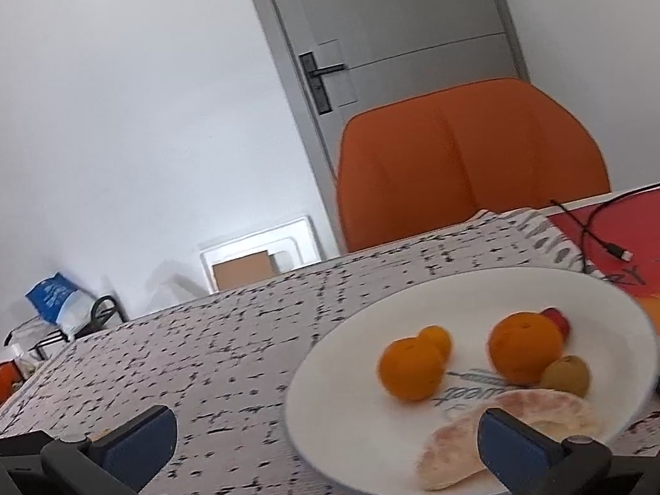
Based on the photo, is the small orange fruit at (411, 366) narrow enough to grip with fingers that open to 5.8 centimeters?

Yes

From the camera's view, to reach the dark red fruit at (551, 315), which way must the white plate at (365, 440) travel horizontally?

Right

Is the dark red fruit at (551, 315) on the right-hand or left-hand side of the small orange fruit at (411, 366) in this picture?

Right

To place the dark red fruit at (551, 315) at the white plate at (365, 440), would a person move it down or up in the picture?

Down

